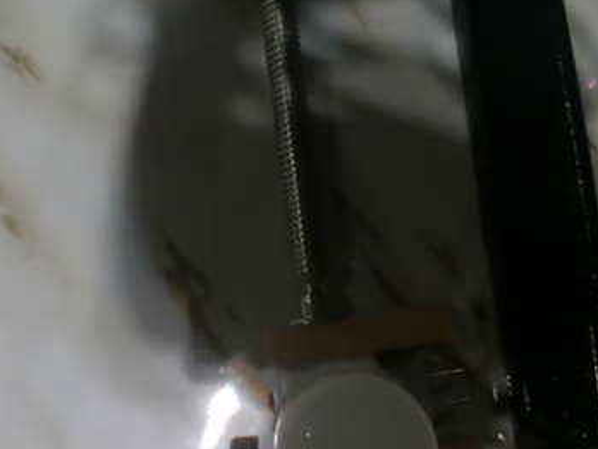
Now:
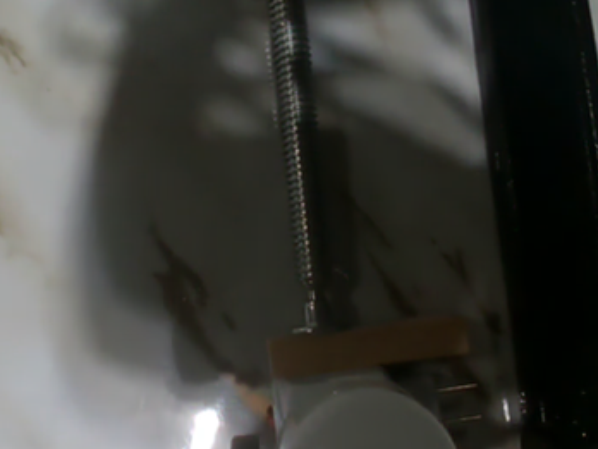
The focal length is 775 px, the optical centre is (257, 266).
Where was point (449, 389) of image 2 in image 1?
[439, 374]
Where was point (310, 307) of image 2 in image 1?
[306, 299]
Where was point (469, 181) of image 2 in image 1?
[456, 174]
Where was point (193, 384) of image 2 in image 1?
[204, 371]
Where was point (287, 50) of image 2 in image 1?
[281, 60]
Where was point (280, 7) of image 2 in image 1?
[274, 19]
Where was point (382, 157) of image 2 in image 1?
[373, 157]
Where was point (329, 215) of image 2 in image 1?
[323, 213]
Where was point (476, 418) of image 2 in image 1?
[464, 400]
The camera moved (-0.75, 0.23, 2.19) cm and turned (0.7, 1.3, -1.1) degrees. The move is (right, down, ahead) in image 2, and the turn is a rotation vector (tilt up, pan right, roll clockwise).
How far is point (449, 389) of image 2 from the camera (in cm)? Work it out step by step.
In image 1: (439, 374)
Lens distortion: small
Without the rotation = (439, 374) rotated by (-0.7, -1.3, 1.1) degrees = (419, 386)
Disparity in x = 419 − 449 = -30 px
Pixels from centre = 419 − 257 = 162 px
Depth = (focal length × move right − pixels from centre × move ahead) / disparity = (775 × (-0.75) − 162 × 2.19) / (-30) = (-581.25 − 354.78) / (-30) = -936.03 / (-30) = 31.2 cm
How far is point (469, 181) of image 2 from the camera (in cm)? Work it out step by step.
In image 1: (456, 174)
Lens distortion: small
Without the rotation = (456, 174) rotated by (-0.7, -1.3, 1.1) degrees = (439, 188)
Disparity in x = 439 − 469 = -30 px
Pixels from centre = 439 − 257 = 182 px
Depth = (focal length × move right − pixels from centre × move ahead) / disparity = (775 × (-0.75) − 182 × 2.19) / (-30) = (-581.25 − 398.58) / (-30) = -979.83 / (-30) = 32.7 cm
